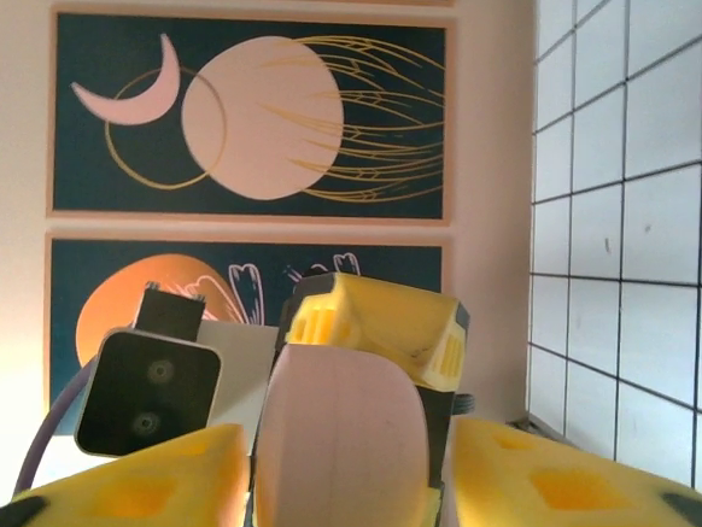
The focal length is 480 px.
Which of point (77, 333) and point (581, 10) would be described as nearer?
point (581, 10)

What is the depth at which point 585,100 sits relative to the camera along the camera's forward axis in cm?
55.5

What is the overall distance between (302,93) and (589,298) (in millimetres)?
510

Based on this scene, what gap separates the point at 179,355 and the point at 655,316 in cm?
43.2

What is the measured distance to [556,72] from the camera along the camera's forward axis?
0.624 meters

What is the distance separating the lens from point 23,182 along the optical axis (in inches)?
28.99

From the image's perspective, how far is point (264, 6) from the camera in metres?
0.749

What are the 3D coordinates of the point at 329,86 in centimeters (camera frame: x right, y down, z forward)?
(-3.4, -28.1, 75.7)

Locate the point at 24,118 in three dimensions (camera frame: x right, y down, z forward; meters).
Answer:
(-0.516, -0.229, 0.737)

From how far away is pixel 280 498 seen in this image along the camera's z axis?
74mm

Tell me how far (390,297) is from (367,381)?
3.9cm

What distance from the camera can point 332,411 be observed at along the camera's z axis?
0.079 m

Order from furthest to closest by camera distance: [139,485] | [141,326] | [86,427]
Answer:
[141,326] > [86,427] > [139,485]

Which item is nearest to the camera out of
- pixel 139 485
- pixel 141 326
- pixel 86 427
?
pixel 139 485

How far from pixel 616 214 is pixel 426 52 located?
423 mm

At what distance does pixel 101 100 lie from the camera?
737mm

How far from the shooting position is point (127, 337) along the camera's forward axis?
0.517 feet

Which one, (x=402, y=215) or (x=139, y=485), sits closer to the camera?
(x=139, y=485)

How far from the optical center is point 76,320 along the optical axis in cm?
73.4

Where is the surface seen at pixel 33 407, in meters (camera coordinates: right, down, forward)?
(-0.504, 0.227, 0.733)

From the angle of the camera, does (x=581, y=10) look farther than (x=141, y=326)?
Yes

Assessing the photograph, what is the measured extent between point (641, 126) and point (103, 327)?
757 millimetres

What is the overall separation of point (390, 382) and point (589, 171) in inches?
21.48
